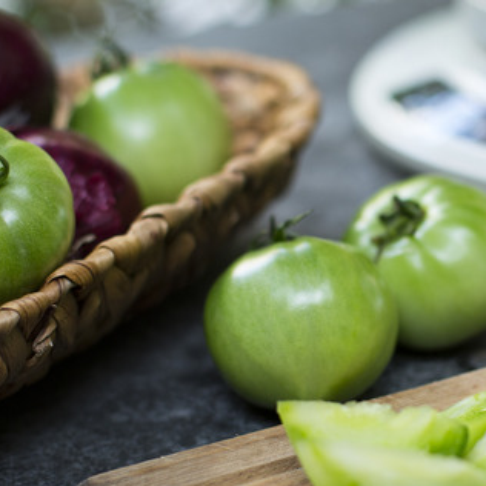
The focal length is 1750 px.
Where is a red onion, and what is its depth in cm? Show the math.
Pixel: (89, 186)
Opposite edges: (49, 128), (119, 233)
Span in the image = √((119 − 49)² + (233 − 128)²) = 126 px
True span ≈ 4.3 cm
Distance from the camera = focal length × true span ÷ span in the image = 1750 × 4.3 ÷ 126 = 59.7 cm
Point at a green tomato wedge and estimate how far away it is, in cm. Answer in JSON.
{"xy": [397, 480], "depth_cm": 49.5}
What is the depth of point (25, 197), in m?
0.550
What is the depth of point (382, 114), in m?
0.758
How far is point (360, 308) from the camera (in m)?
0.574
